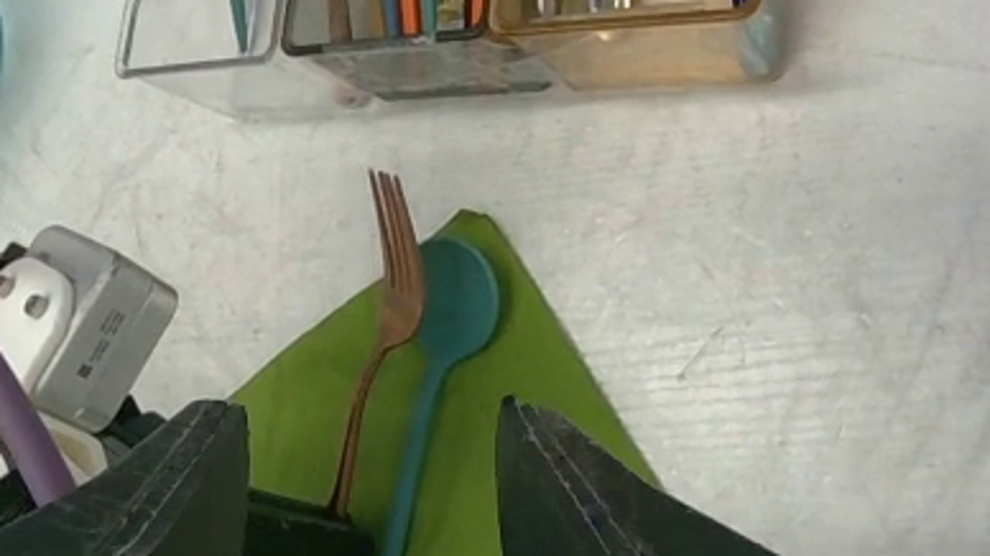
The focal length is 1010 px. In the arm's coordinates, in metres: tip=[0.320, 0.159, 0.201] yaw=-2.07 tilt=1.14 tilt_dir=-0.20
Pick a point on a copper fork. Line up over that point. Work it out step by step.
Copper fork: at (404, 261)
Going straight down, the gripper lands at: (707, 445)
Gap right in the image: about -0.105 m
Gap up in the image: about 0.069 m
Image right, in the arm's axes = (cos(yaw), sin(yaw)) = (cos(-2.07), sin(-2.07)) = (-0.479, -0.878)
Image up, in the arm's axes = (-sin(yaw), cos(yaw)) = (0.878, -0.479)
Move = gap right * image right + gap up * image up = -0.105 * (-0.479, -0.878) + 0.069 * (0.878, -0.479) = (0.111, 0.059) m
Goal = tip + move = (0.320, 0.159) + (0.111, 0.059) = (0.431, 0.218) m
Distance to move = sqrt(0.111^2 + 0.059^2) = 0.126 m
Lined up before moving (within 0.02 m)? 0.126 >= 0.02, so no
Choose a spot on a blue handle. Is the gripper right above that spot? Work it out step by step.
Blue handle: at (396, 531)
Going straight down, the gripper lands at: (707, 445)
Gap right in the image: about -0.110 m
Gap up in the image: about -0.029 m
Image right, in the arm's axes = (cos(yaw), sin(yaw)) = (cos(-2.07), sin(-2.07)) = (-0.479, -0.878)
Image up, in the arm's axes = (-sin(yaw), cos(yaw)) = (0.878, -0.479)
Move = gap right * image right + gap up * image up = -0.110 * (-0.479, -0.878) + (-0.029) * (0.878, -0.479) = (0.027, 0.110) m
Goal = tip + move = (0.320, 0.159) + (0.027, 0.110) = (0.347, 0.269) m
Distance to move = sqrt(0.027^2 + 0.110^2) = 0.113 m
Lined up (within 0.02 m)? 0.113 >= 0.02, so no
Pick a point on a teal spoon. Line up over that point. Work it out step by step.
Teal spoon: at (465, 299)
Going straight down, the gripper lands at: (707, 445)
Gap right in the image: about -0.079 m
Gap up in the image: about 0.053 m
Image right, in the arm's axes = (cos(yaw), sin(yaw)) = (cos(-2.07), sin(-2.07)) = (-0.479, -0.878)
Image up, in the arm's axes = (-sin(yaw), cos(yaw)) = (0.878, -0.479)
Move = gap right * image right + gap up * image up = -0.079 * (-0.479, -0.878) + 0.053 * (0.878, -0.479) = (0.084, 0.044) m
Goal = tip + move = (0.320, 0.159) + (0.084, 0.044) = (0.404, 0.203) m
Distance to move = sqrt(0.084^2 + 0.044^2) = 0.095 m
Lined up before moving (within 0.02 m)? 0.095 >= 0.02, so no
